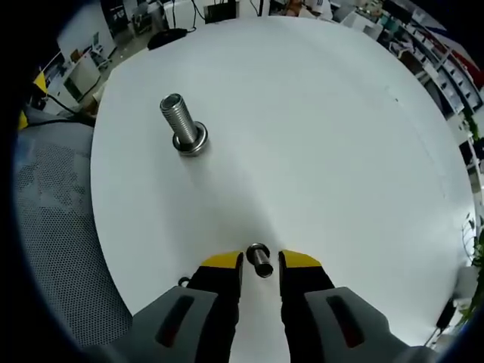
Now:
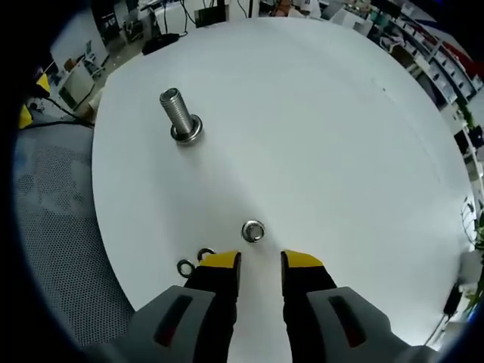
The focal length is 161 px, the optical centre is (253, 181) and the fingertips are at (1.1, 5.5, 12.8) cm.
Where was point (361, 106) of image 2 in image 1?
[370, 114]
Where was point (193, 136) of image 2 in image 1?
[197, 147]
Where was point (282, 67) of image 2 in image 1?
[293, 70]
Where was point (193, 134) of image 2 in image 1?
[197, 145]
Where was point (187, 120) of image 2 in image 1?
[190, 130]
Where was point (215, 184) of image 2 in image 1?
[221, 199]
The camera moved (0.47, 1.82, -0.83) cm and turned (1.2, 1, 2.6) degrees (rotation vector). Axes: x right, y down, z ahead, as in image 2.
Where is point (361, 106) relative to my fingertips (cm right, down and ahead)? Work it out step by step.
Same point in image 1: (370, 114)
Lens distortion: too large to triangulate
Depth by eye ≈ 20.4 cm
Right of the camera ≈ 18.1 cm
Down from the camera ≈ -12.7 cm
From the fingertips = (right, down, depth) - fingertips = (18.1, -12.7, 20.4) - (1.1, 5.5, 12.8) = (17.0, -18.2, 7.6) cm
Between the fingers? no
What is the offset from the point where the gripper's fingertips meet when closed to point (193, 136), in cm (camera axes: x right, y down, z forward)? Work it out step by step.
Same point in image 1: (197, 147)
Lens distortion: too large to triangulate
Depth by eye ≈ 15.1 cm
Right of the camera ≈ -6.1 cm
Down from the camera ≈ -4.6 cm
From the fingertips = (right, down, depth) - fingertips = (-6.1, -4.6, 15.1) - (1.1, 5.5, 12.8) = (-7.2, -10.1, 2.3) cm
Between the fingers? no
